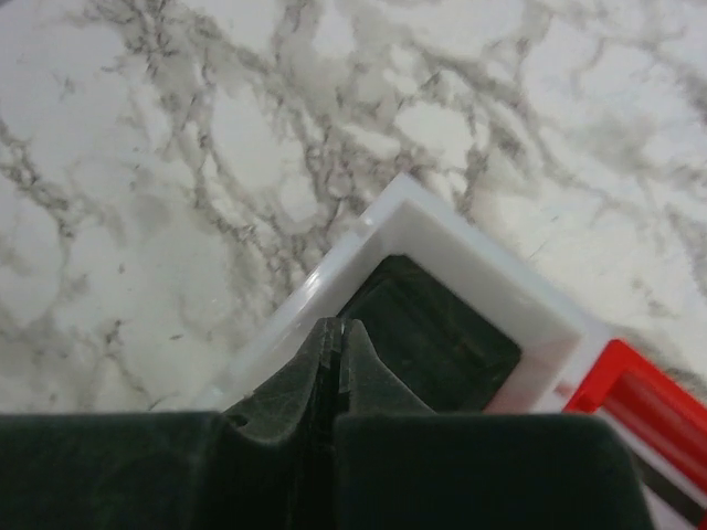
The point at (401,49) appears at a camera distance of 33.6 centimetres.
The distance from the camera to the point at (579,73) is 33.3 centimetres.
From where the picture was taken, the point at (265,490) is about 5.1 centimetres away.
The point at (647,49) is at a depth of 33.9 centimetres.
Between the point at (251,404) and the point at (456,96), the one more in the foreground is the point at (251,404).
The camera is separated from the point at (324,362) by 10.4 centimetres.
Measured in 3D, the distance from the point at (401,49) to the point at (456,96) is 5.3 centimetres.
